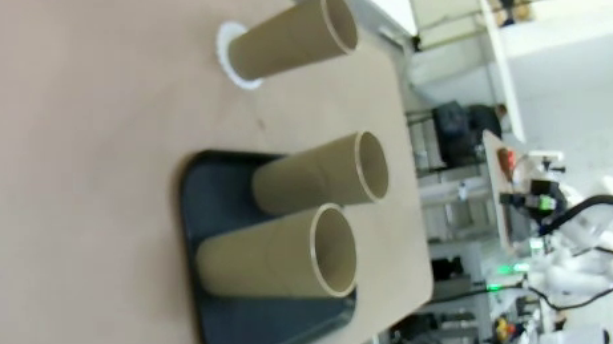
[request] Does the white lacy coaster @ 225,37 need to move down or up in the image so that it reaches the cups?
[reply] down
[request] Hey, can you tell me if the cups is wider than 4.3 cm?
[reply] yes
